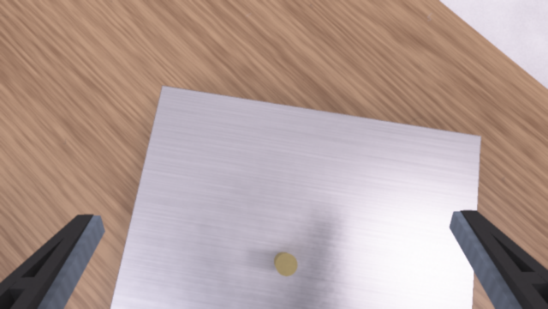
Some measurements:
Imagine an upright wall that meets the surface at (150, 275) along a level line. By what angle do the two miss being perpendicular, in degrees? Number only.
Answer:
0
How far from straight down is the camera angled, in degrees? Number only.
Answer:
12
